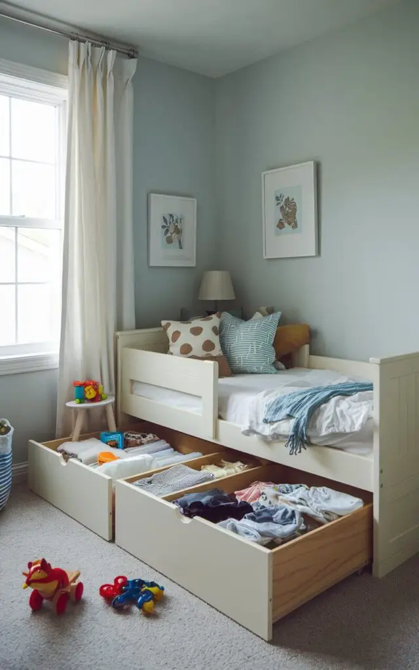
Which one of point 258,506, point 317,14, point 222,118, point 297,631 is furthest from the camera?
point 222,118

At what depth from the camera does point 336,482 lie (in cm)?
250

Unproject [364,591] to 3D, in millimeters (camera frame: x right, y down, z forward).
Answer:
(546, 901, 1978)

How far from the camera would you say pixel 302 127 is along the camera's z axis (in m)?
3.32

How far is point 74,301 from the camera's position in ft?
10.3

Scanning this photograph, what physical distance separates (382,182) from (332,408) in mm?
1402

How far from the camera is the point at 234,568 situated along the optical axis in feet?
5.80

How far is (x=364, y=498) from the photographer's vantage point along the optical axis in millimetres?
2348

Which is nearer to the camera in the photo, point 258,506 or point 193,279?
point 258,506

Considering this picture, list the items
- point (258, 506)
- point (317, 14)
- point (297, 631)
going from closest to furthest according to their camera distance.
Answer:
point (297, 631) → point (258, 506) → point (317, 14)

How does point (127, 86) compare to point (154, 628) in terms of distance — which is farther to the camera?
point (127, 86)

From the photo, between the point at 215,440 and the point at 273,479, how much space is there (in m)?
0.32

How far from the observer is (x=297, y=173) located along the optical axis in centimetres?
332

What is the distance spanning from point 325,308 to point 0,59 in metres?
2.17

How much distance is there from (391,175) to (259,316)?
1.05 metres

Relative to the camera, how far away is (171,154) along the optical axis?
3.62 metres

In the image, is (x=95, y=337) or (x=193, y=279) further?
(x=193, y=279)

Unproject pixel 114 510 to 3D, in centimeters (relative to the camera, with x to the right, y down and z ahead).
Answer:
(-39, 73, 234)

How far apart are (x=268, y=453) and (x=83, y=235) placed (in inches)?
62.4

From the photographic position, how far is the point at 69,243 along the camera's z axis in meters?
3.10

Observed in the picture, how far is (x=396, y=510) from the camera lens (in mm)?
2133

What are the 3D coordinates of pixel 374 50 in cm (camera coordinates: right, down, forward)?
(86, -148, 292)

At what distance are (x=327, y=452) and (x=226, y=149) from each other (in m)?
2.39
